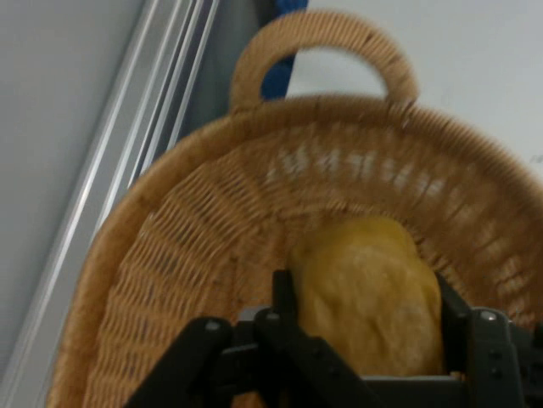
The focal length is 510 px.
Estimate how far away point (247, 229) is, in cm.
34.0
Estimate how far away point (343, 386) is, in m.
0.099
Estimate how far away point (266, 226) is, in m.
0.340
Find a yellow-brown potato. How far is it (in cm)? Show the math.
Location: (368, 295)
Edges: (298, 301), (439, 293)
Size in pixels = sqrt((439 - 298)**2 + (301 - 293)**2) = 141 px
Physical size ~ 4.2 cm
Depth = focal length * physical size / size in pixels = 510 * 4.2 / 141 = 15.2 cm
